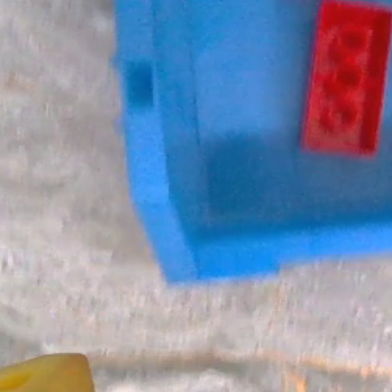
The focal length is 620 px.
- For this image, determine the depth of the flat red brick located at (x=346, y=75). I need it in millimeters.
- 270mm
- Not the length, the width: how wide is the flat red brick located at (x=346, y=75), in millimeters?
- 33mm
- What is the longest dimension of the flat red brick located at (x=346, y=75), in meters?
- 0.066m
